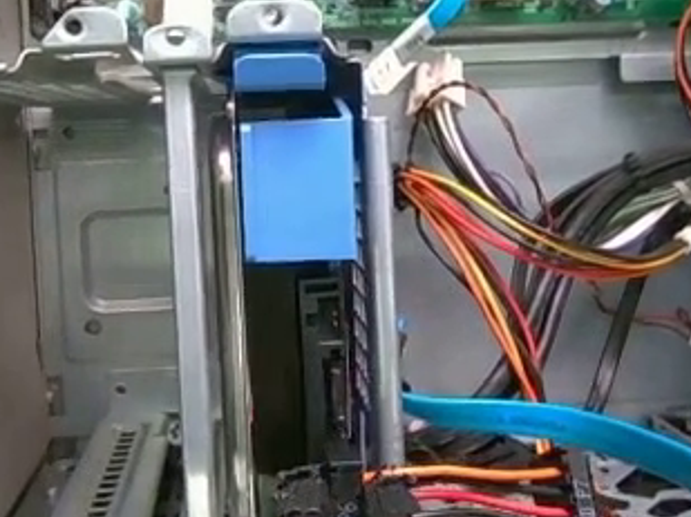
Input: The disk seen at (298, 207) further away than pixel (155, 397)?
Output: Nope
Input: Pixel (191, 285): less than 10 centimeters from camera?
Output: Nope
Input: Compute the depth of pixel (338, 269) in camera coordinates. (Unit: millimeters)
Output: 176
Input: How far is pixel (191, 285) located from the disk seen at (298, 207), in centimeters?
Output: 2.6
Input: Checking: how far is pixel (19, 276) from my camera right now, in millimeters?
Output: 291
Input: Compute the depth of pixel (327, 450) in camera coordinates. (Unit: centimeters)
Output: 17.9
